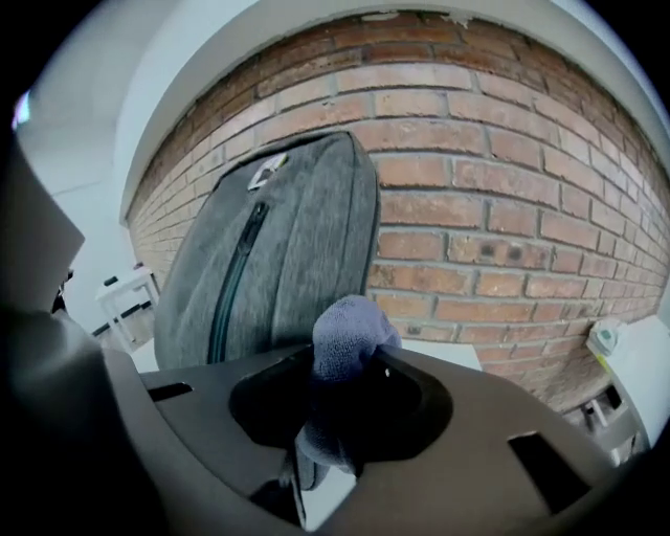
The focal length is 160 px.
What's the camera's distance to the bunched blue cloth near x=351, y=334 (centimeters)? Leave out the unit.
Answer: 7.7
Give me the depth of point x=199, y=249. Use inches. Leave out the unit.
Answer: 5.3
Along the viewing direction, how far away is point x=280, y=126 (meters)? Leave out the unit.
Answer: 0.239
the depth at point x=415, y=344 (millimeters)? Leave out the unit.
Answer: 300
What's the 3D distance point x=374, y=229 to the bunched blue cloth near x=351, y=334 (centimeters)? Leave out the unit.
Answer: 9.7
